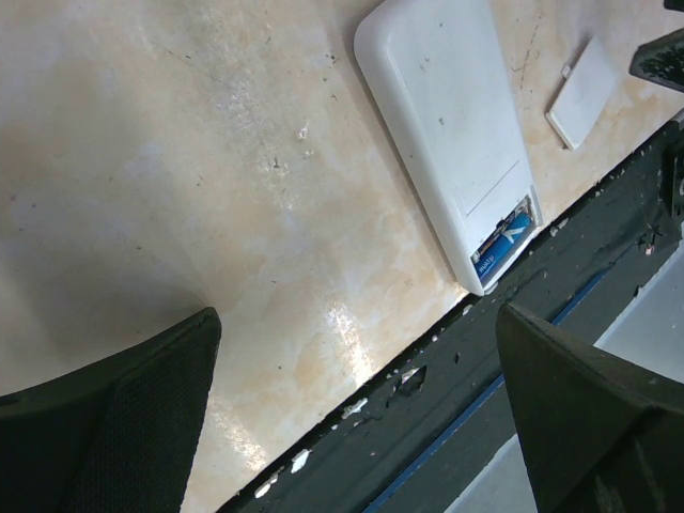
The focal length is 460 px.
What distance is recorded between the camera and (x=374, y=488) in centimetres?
22.9

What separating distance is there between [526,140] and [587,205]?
0.267 feet

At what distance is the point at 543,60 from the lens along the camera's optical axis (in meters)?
0.213

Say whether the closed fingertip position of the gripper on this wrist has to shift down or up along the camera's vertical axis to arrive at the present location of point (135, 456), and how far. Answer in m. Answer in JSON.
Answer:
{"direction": "down", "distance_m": 0.020}

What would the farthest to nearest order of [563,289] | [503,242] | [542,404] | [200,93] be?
[563,289], [503,242], [200,93], [542,404]

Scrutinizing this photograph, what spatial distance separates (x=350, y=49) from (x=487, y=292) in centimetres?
14.2

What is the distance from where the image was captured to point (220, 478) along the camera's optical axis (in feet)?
0.578

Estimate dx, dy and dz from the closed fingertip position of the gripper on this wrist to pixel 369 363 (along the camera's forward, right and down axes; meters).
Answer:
(0.056, 0.006, 0.028)

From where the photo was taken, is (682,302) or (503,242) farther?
(682,302)

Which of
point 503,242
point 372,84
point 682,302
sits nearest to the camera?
point 372,84

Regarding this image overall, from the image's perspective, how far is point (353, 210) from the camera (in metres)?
0.175

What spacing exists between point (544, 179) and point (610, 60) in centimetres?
7.7

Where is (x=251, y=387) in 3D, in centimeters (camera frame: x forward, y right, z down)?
(17.2, -3.3, 4.8)

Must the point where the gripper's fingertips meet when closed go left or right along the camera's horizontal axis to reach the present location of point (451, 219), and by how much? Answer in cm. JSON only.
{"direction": "right", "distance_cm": 3.8}

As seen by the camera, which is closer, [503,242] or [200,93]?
[200,93]

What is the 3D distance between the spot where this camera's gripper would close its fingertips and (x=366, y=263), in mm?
41

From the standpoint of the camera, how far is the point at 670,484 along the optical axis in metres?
0.066

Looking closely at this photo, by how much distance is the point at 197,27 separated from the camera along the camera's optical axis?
0.126 metres

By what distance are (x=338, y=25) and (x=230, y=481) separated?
0.170 metres

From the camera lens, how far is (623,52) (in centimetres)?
25.2

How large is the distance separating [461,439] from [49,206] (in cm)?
22.7

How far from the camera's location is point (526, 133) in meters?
0.222

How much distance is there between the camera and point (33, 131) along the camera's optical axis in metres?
0.113

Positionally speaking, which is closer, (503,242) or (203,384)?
(203,384)

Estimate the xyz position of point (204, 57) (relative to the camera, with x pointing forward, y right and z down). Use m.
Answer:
(0.130, -0.038, -0.056)

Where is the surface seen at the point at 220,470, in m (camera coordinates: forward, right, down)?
(0.175, -0.046, 0.081)

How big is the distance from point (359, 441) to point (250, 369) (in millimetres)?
76
